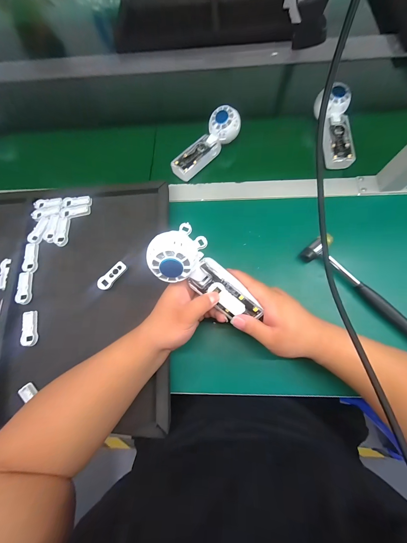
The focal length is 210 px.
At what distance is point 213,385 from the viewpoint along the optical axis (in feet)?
1.224

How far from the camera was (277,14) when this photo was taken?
0.547 metres

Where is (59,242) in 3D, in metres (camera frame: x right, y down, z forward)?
(-0.273, -0.056, 0.395)

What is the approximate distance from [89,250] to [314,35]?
778 millimetres

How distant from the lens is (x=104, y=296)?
0.358 meters

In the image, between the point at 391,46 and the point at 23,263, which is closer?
the point at 23,263

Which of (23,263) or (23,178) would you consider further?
(23,178)

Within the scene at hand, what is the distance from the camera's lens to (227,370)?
0.382 metres

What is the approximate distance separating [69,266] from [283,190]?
0.425 metres

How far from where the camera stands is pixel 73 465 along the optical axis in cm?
25.3

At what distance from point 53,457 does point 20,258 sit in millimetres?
323

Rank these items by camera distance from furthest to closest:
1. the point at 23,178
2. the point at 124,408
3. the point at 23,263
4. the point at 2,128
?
1. the point at 23,178
2. the point at 2,128
3. the point at 23,263
4. the point at 124,408

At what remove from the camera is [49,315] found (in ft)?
1.179

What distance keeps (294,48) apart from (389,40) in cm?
22.1

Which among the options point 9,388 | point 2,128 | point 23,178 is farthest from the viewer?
point 23,178

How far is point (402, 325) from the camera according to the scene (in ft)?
1.064

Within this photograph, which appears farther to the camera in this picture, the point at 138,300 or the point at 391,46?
the point at 391,46

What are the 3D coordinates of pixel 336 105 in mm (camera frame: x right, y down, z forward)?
(264, -331, 416)

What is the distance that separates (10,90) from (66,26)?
3.484ft

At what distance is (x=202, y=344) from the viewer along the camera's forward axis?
0.392m

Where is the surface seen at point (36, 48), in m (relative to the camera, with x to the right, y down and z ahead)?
(-0.911, -1.215, 1.139)

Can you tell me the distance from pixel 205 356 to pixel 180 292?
0.552 ft

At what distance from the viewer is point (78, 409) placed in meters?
0.249
